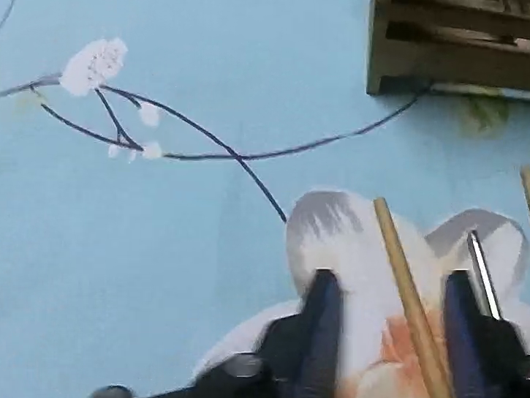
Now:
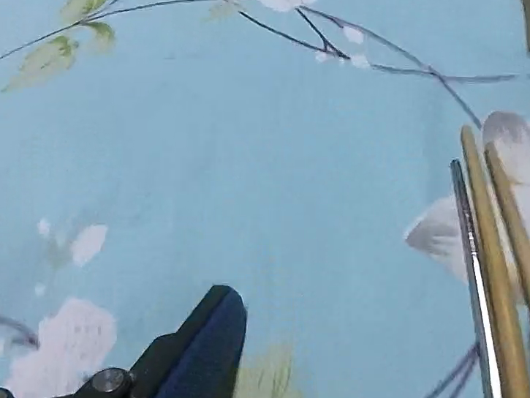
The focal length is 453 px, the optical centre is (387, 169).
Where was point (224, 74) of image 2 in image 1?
[23, 188]
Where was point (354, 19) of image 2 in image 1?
[153, 93]
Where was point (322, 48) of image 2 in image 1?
[115, 139]
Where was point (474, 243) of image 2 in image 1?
hidden
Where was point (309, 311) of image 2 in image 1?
out of view
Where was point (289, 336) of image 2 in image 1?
out of view
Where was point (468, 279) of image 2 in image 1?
out of view
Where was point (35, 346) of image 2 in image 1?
out of view
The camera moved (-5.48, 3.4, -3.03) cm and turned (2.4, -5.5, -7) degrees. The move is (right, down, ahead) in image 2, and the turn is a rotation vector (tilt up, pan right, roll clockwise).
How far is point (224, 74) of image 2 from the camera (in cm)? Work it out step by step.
Same point in image 1: (23, 188)
Lens distortion: too large to triangulate
Depth ≈ 16.5 cm
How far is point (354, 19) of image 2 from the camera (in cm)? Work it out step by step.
Same point in image 1: (153, 93)
Lens distortion: too large to triangulate
Depth ≈ 19.4 cm
